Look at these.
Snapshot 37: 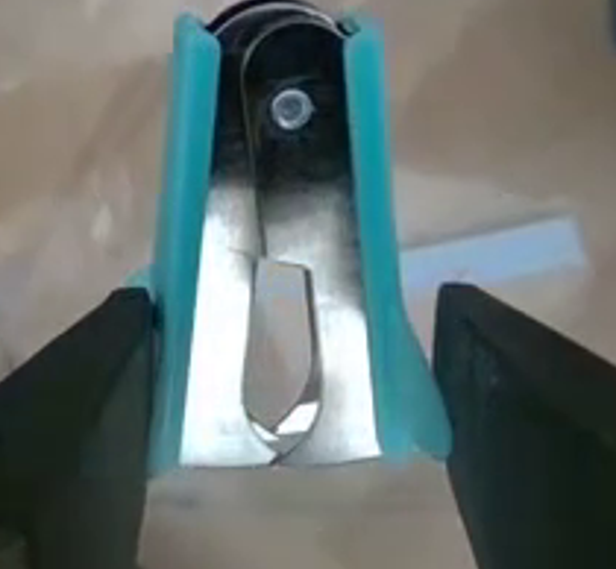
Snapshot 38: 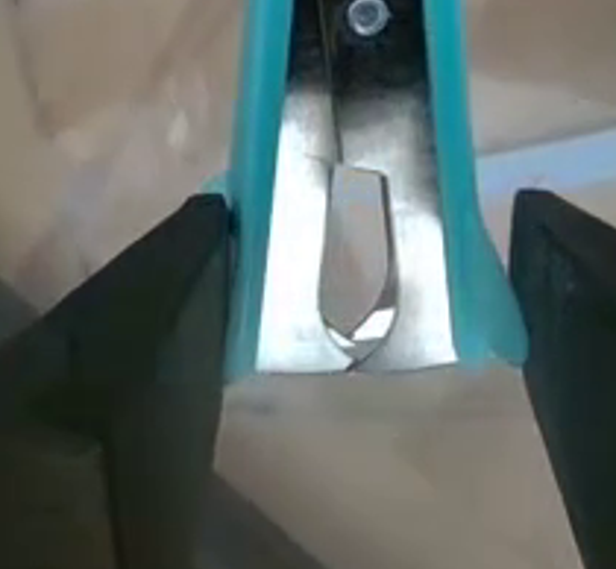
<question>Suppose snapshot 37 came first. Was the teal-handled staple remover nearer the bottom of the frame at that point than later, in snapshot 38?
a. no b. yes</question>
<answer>b. yes</answer>
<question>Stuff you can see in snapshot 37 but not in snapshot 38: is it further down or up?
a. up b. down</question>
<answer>a. up</answer>
